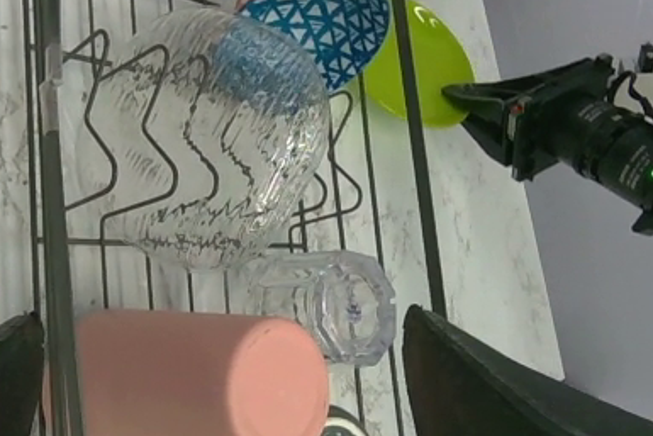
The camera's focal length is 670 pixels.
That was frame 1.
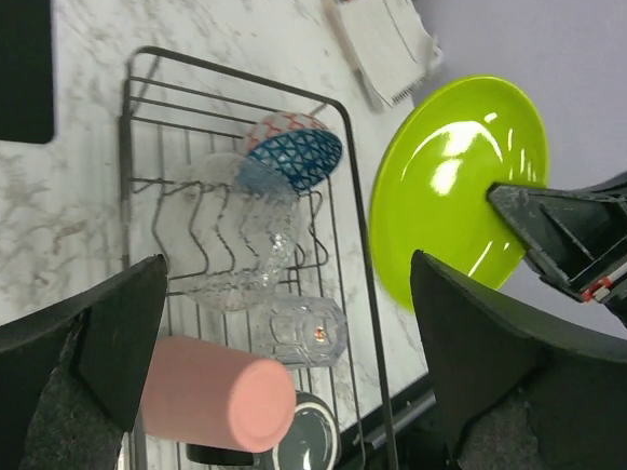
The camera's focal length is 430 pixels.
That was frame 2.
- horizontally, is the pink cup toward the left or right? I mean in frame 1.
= left
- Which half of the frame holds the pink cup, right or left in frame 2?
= left
